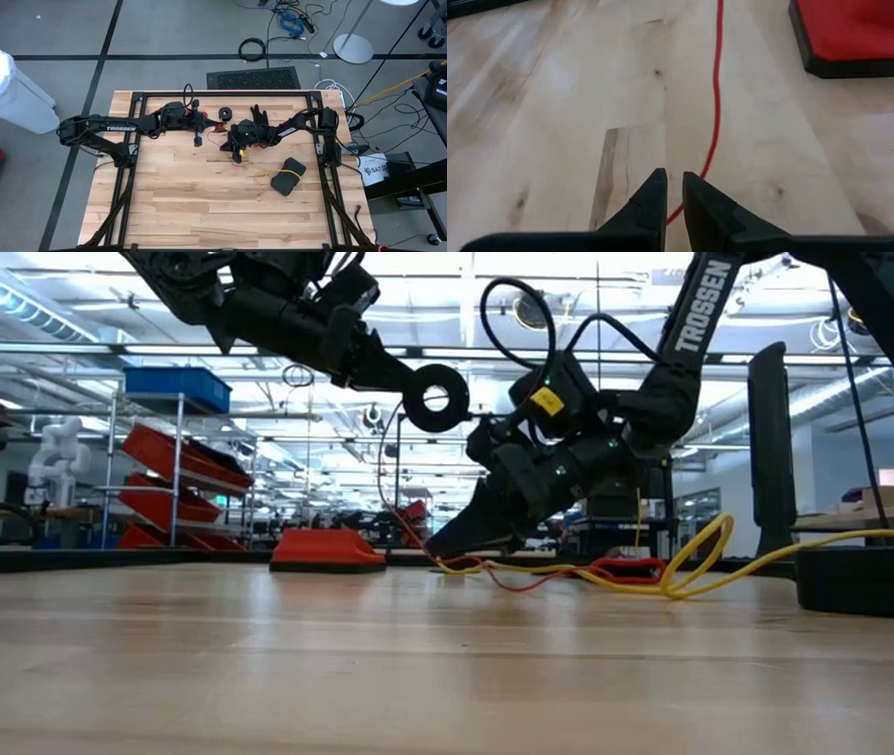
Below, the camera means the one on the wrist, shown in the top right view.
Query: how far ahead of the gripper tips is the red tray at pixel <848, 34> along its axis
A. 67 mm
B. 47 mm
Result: A
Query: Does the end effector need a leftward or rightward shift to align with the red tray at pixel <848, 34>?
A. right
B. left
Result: A
